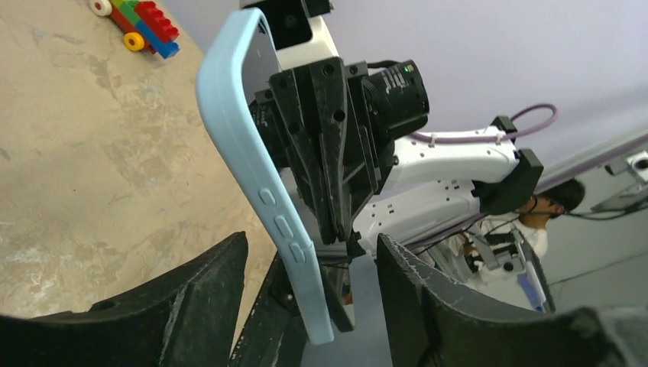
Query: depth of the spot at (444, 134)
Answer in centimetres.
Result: 41.3 centimetres
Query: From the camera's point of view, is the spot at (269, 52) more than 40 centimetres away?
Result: no
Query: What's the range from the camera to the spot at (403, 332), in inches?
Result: 3.8 inches
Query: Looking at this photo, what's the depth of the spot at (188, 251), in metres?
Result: 0.443 metres
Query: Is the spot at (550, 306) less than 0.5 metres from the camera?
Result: no
